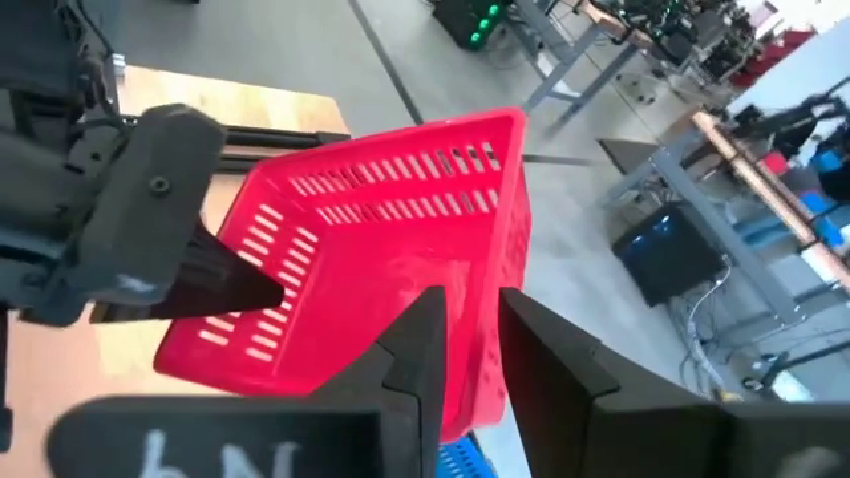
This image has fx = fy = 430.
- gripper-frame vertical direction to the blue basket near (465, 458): Down.
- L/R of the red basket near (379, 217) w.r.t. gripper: Left.
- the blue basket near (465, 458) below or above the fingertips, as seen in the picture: Below.
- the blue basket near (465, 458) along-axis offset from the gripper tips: 27.5 centimetres.
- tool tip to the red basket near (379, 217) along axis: 13.3 centimetres.
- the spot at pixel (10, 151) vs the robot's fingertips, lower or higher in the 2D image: Higher.
